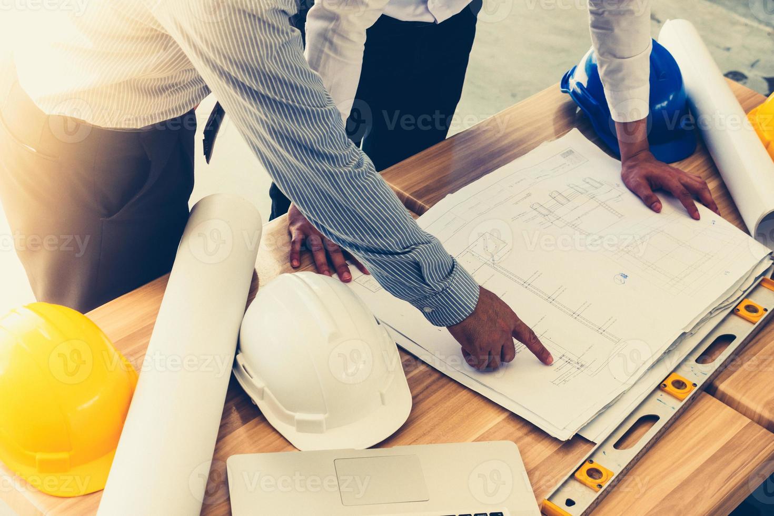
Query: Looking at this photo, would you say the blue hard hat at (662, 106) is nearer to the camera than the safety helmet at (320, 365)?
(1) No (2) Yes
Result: 1
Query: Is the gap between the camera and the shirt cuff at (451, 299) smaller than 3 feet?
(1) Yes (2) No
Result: 2
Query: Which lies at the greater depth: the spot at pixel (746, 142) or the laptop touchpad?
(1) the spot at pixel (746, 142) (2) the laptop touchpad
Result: 1
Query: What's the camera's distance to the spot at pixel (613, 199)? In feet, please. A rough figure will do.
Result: 6 feet
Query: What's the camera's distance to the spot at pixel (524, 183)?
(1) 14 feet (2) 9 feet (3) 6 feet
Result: 3
